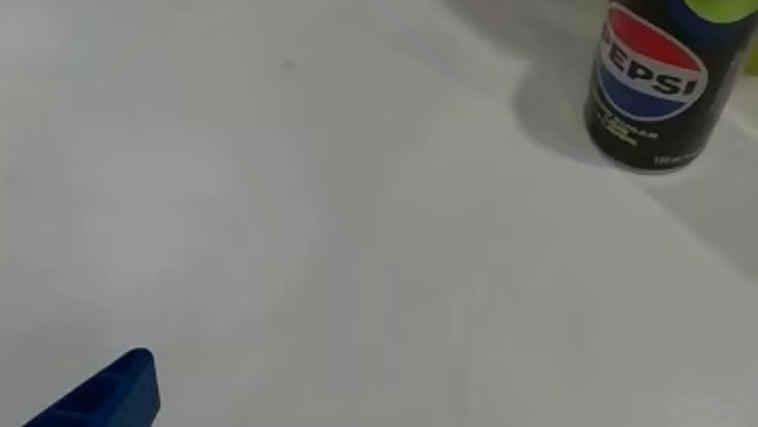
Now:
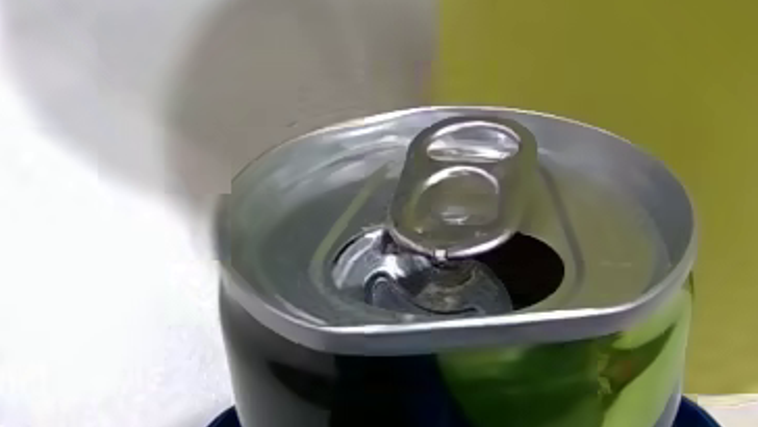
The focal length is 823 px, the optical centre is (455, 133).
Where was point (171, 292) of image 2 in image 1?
[435, 32]
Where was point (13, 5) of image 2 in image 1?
out of view
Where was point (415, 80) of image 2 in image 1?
out of view
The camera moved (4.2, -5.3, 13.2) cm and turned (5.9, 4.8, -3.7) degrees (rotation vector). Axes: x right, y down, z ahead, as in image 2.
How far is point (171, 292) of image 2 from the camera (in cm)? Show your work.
Same point in image 1: (435, 32)
Lens distortion: small
Corrected for the turn = (435, 32) rotated by (-5.9, -4.8, 3.7) degrees = (370, 114)
Parallax in x = 370 − 171 = 199 px
Pixels from centre = 370 − 455 = -85 px
Depth = (focal length × move right − pixels from centre × move ahead) ÷ parallax = (823 × 4.2 − (-85) × 13.2) ÷ 199 = (3456.6 − (-1122)) ÷ 199 = 4578.6 ÷ 199 = 23.0 cm
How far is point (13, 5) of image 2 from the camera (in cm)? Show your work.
Same point in image 1: out of view, so can't triangulate
Estimated depth ≈ 29.7 cm
